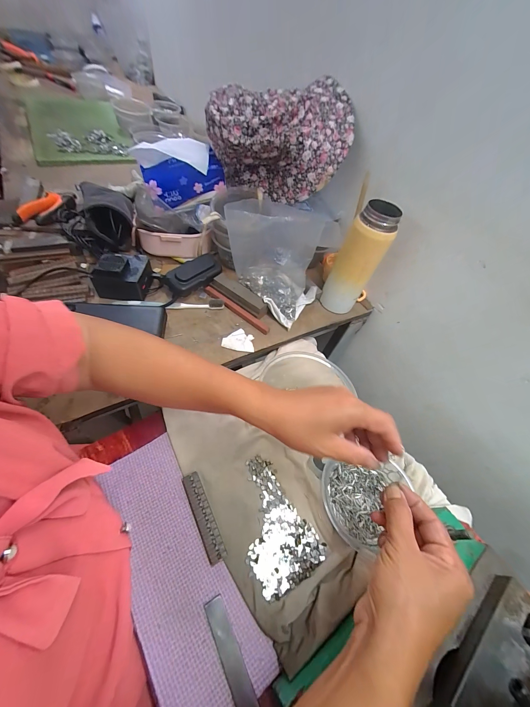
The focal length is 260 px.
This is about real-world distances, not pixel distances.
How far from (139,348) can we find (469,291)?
472 millimetres

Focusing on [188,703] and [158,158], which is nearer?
[188,703]

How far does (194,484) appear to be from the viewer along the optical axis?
1.050 ft

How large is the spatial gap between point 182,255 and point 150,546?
479 mm

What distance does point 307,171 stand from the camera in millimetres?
445

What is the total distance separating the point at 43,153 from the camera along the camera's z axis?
2.346 feet

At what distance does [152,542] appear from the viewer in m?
0.291

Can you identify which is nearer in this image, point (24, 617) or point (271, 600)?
point (24, 617)

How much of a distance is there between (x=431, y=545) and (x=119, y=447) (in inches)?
14.35

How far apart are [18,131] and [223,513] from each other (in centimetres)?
121.9

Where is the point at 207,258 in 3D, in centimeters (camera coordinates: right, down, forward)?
(-11.1, -18.2, 49.4)

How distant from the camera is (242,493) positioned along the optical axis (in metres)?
0.331

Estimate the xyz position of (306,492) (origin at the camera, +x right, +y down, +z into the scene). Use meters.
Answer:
(0.055, 0.185, 0.343)

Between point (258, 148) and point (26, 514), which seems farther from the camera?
point (258, 148)

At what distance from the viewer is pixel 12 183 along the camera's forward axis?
0.620 meters

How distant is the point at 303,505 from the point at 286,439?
16.2cm

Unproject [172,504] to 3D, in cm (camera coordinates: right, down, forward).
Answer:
(-11.3, 18.5, 31.6)

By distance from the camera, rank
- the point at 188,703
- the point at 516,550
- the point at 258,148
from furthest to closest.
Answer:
1. the point at 516,550
2. the point at 258,148
3. the point at 188,703

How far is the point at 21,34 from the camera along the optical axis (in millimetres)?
1405

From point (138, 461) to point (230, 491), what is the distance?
12.7cm

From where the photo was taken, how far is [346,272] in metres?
0.451

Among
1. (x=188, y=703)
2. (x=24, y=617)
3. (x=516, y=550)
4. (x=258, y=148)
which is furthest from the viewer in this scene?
(x=516, y=550)

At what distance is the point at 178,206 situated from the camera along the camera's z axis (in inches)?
19.67
